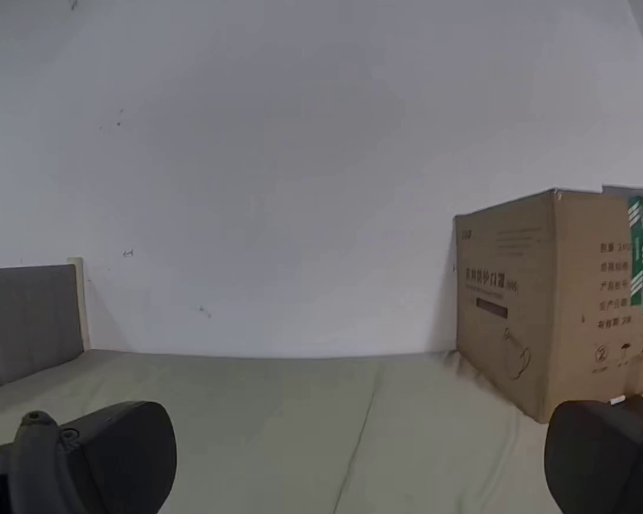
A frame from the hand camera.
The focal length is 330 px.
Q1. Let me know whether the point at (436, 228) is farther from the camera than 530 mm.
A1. Yes

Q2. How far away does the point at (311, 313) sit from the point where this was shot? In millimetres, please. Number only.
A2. 1174

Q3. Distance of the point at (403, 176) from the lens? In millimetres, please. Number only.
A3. 1154

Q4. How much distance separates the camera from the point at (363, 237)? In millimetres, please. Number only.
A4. 1164

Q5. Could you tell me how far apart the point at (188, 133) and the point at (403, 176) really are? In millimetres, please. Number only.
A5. 840

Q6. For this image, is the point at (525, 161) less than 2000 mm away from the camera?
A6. Yes

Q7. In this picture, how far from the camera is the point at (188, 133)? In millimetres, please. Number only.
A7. 1179

